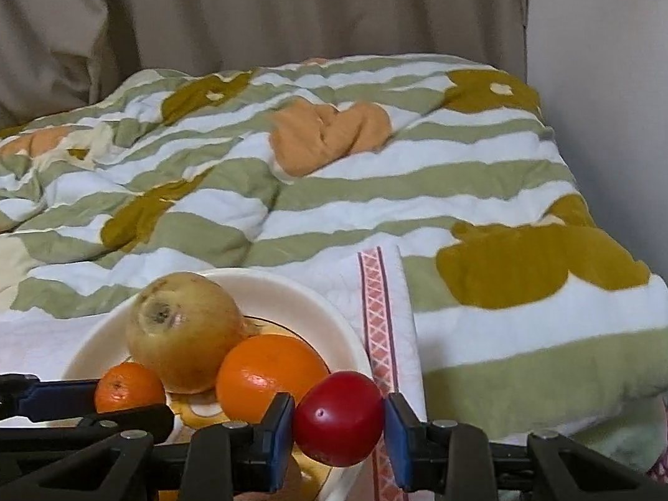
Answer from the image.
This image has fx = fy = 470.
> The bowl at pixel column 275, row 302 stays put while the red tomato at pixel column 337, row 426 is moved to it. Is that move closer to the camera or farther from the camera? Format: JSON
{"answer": "farther"}
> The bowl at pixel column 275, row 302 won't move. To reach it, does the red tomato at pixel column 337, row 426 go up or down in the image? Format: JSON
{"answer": "up"}
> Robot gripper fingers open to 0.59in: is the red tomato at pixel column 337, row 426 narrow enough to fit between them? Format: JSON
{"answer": false}
